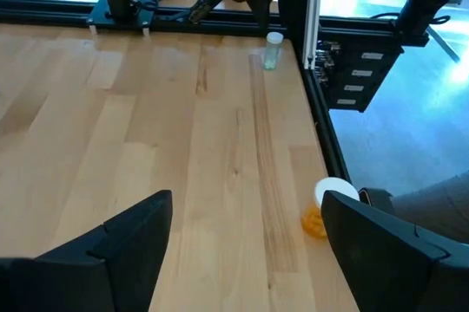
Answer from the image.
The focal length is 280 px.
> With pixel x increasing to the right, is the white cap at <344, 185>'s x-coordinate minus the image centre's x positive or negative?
positive
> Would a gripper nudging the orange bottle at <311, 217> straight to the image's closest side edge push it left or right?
right
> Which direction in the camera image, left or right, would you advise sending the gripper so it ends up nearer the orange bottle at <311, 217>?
right
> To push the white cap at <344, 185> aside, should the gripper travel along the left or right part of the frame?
right
